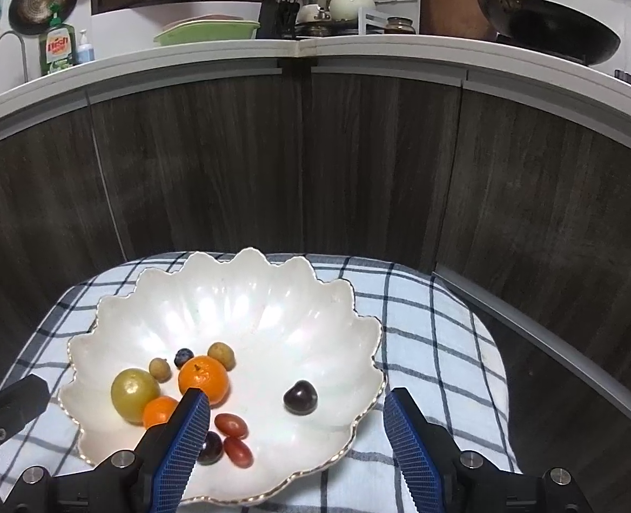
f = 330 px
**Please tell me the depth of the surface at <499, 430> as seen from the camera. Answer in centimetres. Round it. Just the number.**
24

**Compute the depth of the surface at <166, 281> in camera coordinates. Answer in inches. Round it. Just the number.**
14

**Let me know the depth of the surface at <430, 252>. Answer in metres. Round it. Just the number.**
0.58

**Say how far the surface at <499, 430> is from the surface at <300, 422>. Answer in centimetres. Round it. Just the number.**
19

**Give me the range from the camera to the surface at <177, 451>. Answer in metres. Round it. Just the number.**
0.07

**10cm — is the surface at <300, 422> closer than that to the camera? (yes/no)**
No

